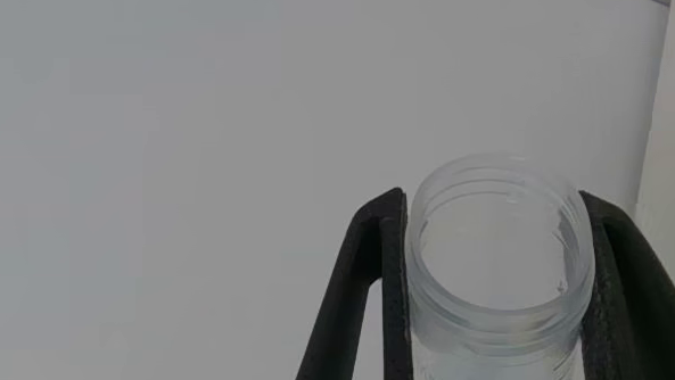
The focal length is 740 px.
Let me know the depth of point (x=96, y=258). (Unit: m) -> The camera is 0.33 m from point (x=96, y=258).
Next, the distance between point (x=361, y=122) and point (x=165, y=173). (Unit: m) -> The distance is about 0.10 m.
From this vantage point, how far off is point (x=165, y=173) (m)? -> I'd say 0.35 m.
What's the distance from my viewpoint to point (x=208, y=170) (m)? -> About 0.35 m.
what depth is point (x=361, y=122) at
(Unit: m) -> Its depth is about 0.37 m.
